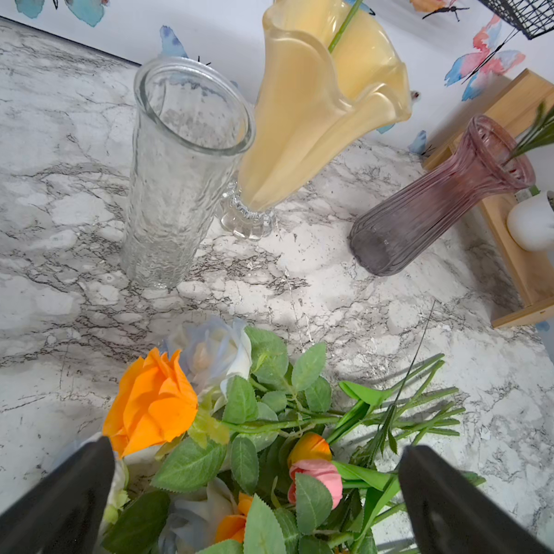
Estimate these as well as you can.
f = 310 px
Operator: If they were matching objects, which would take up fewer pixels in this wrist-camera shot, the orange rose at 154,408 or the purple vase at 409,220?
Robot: the purple vase
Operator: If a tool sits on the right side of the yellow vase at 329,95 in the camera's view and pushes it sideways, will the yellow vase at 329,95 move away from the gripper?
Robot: no
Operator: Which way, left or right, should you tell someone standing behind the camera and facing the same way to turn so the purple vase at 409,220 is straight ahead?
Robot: right
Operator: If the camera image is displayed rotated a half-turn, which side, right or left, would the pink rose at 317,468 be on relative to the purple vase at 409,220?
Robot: right
